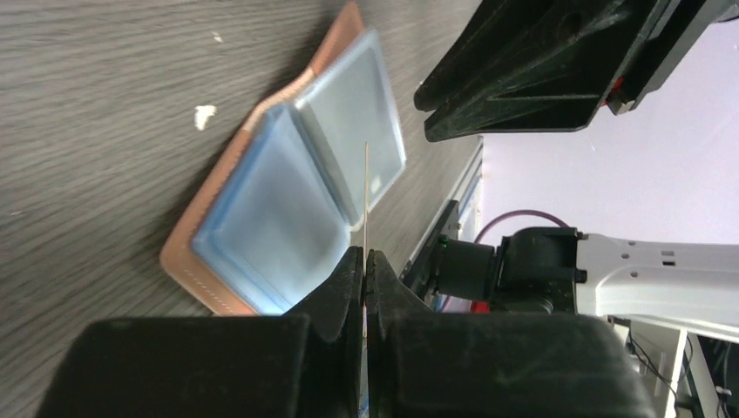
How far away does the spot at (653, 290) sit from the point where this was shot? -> 0.306 meters
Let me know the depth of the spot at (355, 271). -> 0.115 meters
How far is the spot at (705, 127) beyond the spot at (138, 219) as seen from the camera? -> 0.398 meters
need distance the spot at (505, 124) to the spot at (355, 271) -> 0.121 meters
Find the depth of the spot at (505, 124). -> 0.190 meters
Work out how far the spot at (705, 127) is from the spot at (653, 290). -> 0.355 meters
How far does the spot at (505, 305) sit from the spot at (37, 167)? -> 0.355 meters
